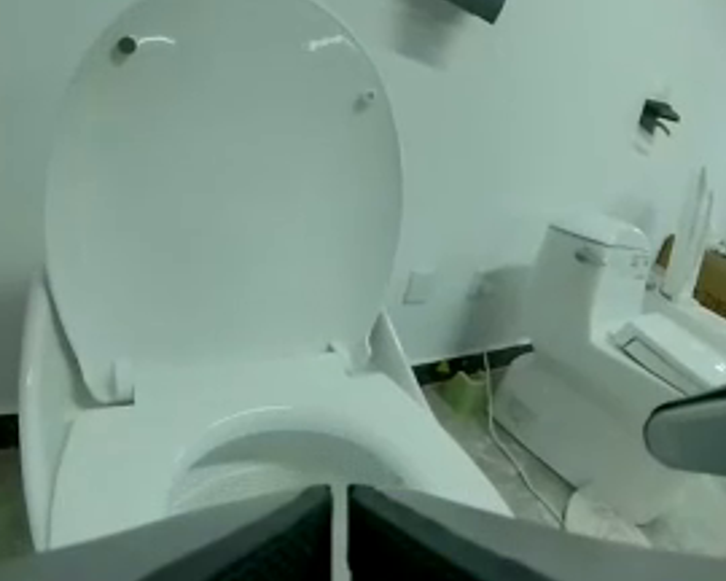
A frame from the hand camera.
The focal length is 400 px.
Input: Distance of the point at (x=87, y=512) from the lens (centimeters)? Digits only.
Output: 22.3
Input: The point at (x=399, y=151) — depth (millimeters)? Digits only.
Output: 450
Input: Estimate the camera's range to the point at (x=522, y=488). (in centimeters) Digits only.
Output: 93.8
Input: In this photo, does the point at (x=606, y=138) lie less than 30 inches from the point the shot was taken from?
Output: No.
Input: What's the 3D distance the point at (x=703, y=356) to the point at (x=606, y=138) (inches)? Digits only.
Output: 31.0
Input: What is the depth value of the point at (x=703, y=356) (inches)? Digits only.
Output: 31.5
